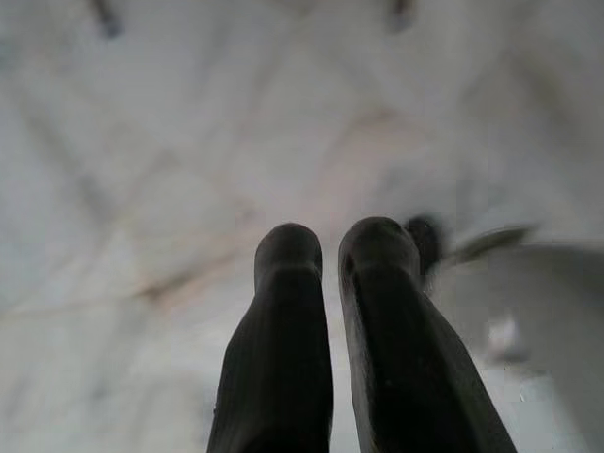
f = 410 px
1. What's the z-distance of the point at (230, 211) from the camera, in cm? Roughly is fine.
63 centimeters
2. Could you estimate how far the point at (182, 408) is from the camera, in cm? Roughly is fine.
68 centimeters
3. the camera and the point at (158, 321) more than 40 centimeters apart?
yes
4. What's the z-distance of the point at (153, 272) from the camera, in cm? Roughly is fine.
66 centimeters
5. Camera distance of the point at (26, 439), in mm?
772 millimeters
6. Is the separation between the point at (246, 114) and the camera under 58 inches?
yes
